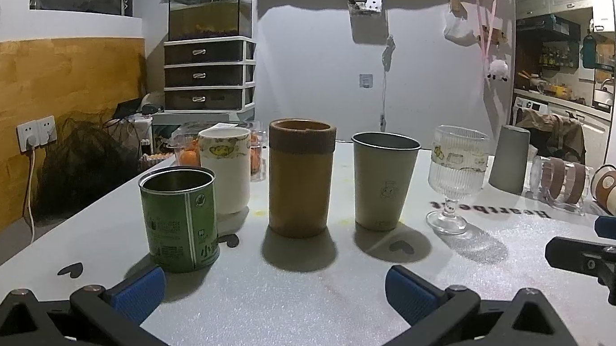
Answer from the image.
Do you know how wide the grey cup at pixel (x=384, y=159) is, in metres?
The grey cup at pixel (x=384, y=159): about 0.064 m.

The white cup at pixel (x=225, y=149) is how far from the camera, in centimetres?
37.7 cm, roughly.

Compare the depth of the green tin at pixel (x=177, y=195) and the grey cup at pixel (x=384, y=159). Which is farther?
The grey cup, I'd say.

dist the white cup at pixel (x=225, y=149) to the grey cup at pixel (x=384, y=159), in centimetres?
~17.7 cm

